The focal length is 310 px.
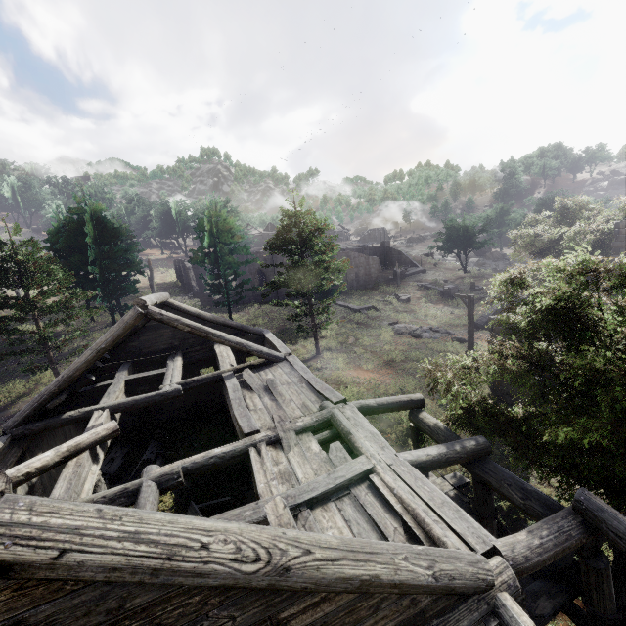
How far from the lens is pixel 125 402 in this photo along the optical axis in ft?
33.9

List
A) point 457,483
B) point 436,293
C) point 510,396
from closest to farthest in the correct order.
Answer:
point 457,483 → point 510,396 → point 436,293

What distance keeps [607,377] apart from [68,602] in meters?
7.60

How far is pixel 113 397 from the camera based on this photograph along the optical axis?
10703mm

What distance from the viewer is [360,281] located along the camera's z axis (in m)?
46.8

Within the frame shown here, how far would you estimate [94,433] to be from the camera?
26.6 ft

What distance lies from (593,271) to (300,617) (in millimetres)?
7209

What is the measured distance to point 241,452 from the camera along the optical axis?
722 centimetres

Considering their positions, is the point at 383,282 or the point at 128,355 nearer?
the point at 128,355

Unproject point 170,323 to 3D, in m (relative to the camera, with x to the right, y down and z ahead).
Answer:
(-4.82, 0.35, 10.59)

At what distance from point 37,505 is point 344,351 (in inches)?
867

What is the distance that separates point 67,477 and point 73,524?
6680mm

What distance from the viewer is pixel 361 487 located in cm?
588

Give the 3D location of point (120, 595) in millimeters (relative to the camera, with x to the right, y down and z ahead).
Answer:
(-1355, 1990, 2207)

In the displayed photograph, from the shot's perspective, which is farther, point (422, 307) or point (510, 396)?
point (422, 307)

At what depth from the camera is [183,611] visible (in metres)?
2.42

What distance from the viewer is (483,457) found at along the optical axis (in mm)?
7191

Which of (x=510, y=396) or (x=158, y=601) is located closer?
(x=158, y=601)

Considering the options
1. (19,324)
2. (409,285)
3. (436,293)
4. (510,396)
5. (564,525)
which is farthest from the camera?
(409,285)

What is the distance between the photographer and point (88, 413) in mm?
9984

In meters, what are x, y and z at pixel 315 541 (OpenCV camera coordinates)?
(0.02, 2.18, 2.98)

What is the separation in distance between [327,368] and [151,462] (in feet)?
36.7

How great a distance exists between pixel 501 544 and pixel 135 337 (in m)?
15.0
